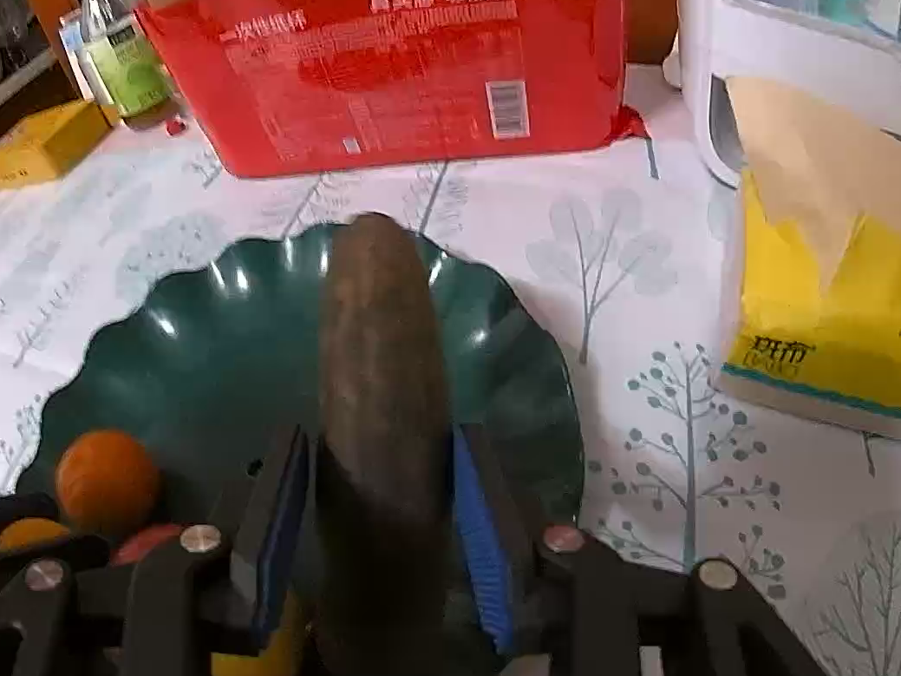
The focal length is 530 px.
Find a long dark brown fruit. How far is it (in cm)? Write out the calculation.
Pixel: (385, 413)
Opposite edges: (324, 447), (449, 449)
Span in pixels = sqrt((449 - 324)^2 + (449 - 447)^2) = 125 px
True span: about 2.9 cm
Distance = focal length * true span / span in pixels = 530 * 2.9 / 125 = 12.3 cm
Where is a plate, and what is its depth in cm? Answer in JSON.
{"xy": [207, 370], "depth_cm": 25.0}
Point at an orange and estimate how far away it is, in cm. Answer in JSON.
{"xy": [106, 475], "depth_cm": 18.0}
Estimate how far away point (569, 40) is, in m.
0.245
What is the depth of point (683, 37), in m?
0.253
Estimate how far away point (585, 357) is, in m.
0.211
